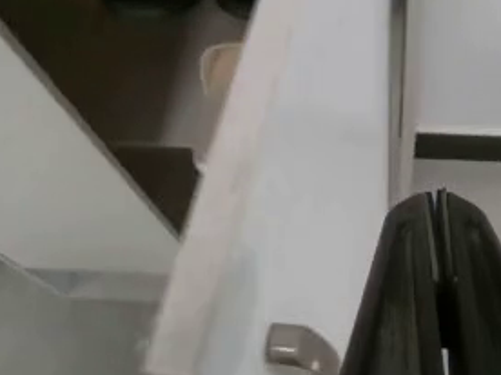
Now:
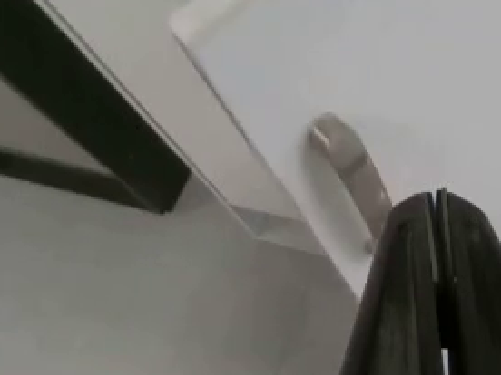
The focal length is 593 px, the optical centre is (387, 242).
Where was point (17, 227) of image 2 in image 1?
out of view
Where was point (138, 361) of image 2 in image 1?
out of view
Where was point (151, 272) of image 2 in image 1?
out of view
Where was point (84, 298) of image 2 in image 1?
out of view
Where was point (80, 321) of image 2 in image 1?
out of view
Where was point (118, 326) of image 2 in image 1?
out of view
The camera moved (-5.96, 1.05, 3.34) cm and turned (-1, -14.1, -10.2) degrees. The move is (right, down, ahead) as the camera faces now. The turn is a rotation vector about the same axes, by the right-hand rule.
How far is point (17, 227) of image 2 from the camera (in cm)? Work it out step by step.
In image 1: out of view, so can't triangulate
Depth by eye ≈ 134.3 cm
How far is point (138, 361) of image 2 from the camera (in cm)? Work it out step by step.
In image 1: out of view, so can't triangulate
Depth by eye ≈ 115.3 cm
